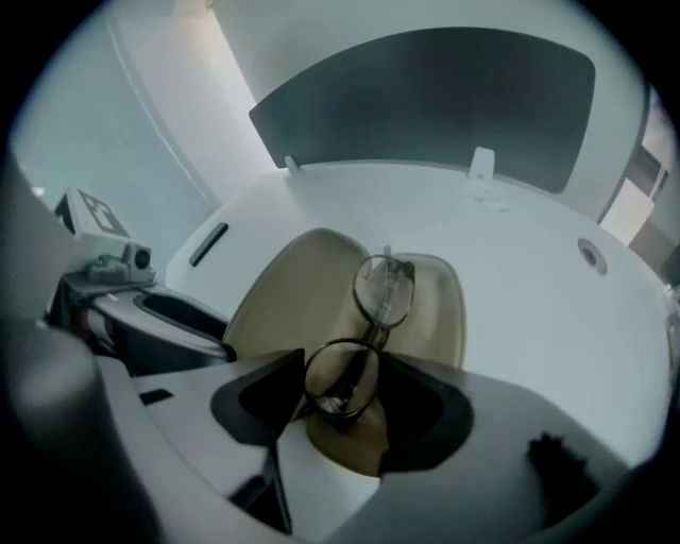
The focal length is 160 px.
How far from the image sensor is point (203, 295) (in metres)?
0.245

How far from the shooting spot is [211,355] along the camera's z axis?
0.069 metres

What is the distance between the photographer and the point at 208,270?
0.952 ft

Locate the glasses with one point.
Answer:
(381, 286)

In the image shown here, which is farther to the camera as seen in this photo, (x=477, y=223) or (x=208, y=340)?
(x=477, y=223)

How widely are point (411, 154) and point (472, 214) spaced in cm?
18.5

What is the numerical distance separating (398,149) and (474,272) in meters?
0.286

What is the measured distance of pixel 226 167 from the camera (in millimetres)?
566

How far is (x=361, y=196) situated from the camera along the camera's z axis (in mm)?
261

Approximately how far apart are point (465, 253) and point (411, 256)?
0.061m

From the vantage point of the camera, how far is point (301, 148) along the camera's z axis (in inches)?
15.68

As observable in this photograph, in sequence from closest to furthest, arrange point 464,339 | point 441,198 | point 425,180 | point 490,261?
1. point 464,339
2. point 490,261
3. point 441,198
4. point 425,180

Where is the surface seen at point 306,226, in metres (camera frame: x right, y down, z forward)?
(-0.059, -0.078, 0.254)

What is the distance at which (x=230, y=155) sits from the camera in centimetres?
54.9

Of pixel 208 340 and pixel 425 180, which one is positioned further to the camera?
pixel 425 180

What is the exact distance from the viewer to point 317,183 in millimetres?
353

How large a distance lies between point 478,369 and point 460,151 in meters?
0.322

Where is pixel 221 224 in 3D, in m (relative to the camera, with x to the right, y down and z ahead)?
(-0.352, -0.144, 0.392)
